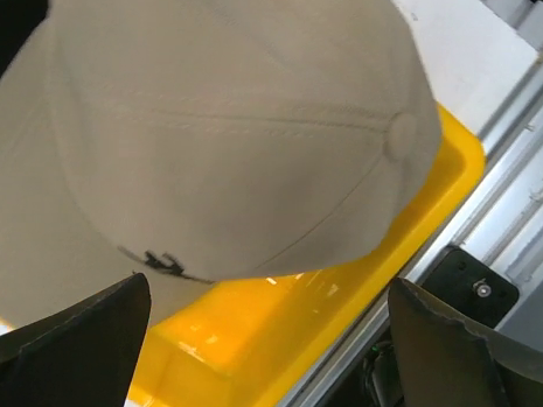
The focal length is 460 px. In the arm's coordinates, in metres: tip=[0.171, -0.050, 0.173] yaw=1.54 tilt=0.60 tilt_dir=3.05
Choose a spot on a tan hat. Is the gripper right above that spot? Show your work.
Tan hat: at (210, 116)
Where the gripper would land: (268, 261)
Error right in the image ≈ -0.019 m
Error up in the image ≈ 0.054 m
Image right, in the arm's axes = (cos(yaw), sin(yaw)) = (cos(1.54), sin(1.54)) = (0.031, 1.000)
Image up, in the arm's axes = (-sin(yaw), cos(yaw)) = (-1.000, 0.031)
Move = error right * image right + error up * image up = -0.019 * (0.031, 1.000) + 0.054 * (-1.000, 0.031) = (-0.055, -0.017) m
Target = tip + move = (0.171, -0.050) + (-0.055, -0.017) = (0.116, -0.067) m
Distance to move = sqrt((-0.055)^2 + (-0.017)^2) = 0.058 m
Lined up (within 0.02 m)? 0.058 >= 0.02, so no
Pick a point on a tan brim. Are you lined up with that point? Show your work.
Tan brim: at (26, 254)
Where the gripper would land: (268, 261)
Error right in the image ≈ -0.121 m
Error up in the image ≈ -0.015 m
Image right, in the arm's axes = (cos(yaw), sin(yaw)) = (cos(1.54), sin(1.54)) = (0.031, 1.000)
Image up, in the arm's axes = (-sin(yaw), cos(yaw)) = (-1.000, 0.031)
Move = error right * image right + error up * image up = -0.121 * (0.031, 1.000) + (-0.015) * (-1.000, 0.031) = (0.011, -0.121) m
Target = tip + move = (0.171, -0.050) + (0.011, -0.121) = (0.182, -0.171) m
Distance to move = sqrt(0.011^2 + (-0.121)^2) = 0.121 m
Lined up (within 0.02 m)? 0.121 >= 0.02, so no
